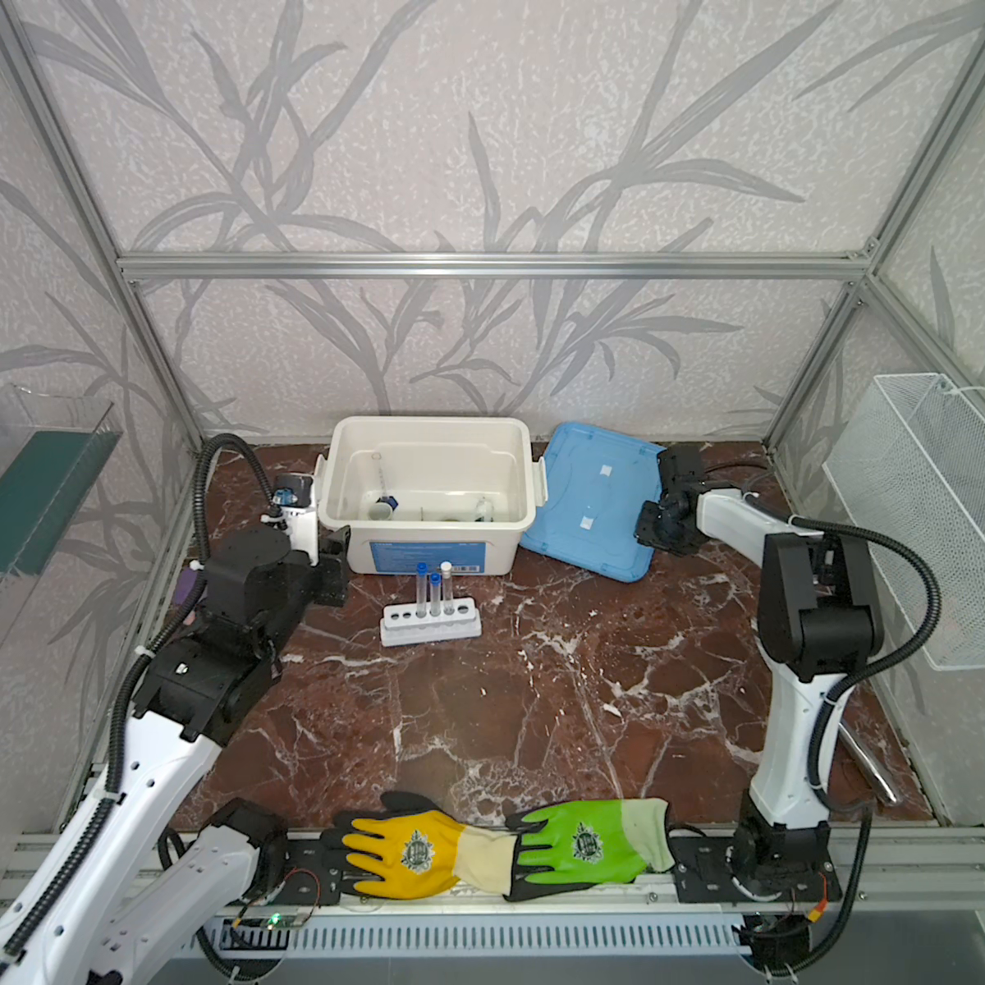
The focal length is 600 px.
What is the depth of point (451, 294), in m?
1.04
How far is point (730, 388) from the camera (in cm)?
120.9
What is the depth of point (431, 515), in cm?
110.5
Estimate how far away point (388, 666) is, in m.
0.94
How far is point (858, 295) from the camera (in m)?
0.99
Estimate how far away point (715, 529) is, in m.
0.76
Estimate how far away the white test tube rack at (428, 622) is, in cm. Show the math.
Edges: (378, 625), (479, 619)
True span ≈ 15.9 cm
Apparent span = sqrt((479 - 378)^2 + (625 - 619)^2) = 101 px
Distance from the camera = focal length * true span / apparent span = 600 * 15.9 / 101 = 94.5 cm
